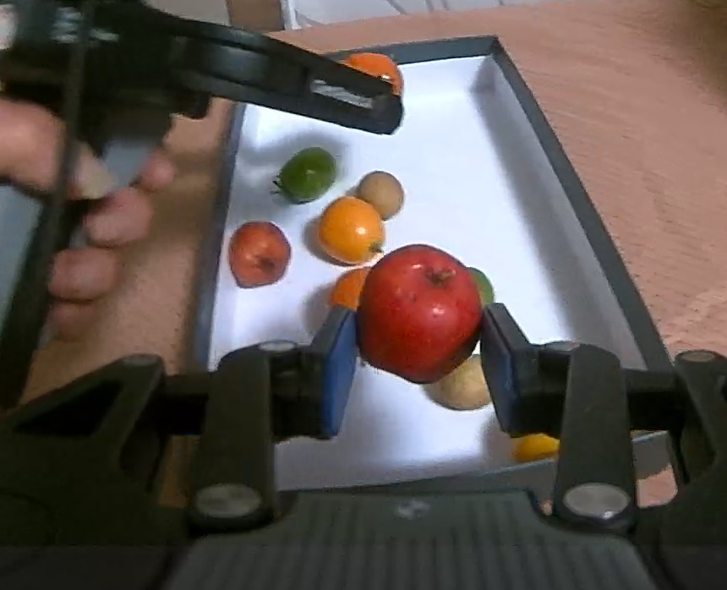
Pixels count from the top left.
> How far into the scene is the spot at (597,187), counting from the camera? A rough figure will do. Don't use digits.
thirty-four centimetres
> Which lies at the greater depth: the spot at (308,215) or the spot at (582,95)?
the spot at (582,95)
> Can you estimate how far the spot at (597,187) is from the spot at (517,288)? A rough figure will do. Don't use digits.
nine centimetres
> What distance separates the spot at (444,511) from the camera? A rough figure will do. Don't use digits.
six centimetres
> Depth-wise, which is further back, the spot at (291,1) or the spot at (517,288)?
the spot at (291,1)
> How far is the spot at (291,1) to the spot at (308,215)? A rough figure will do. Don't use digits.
thirty-nine centimetres
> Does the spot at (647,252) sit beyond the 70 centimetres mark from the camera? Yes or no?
no
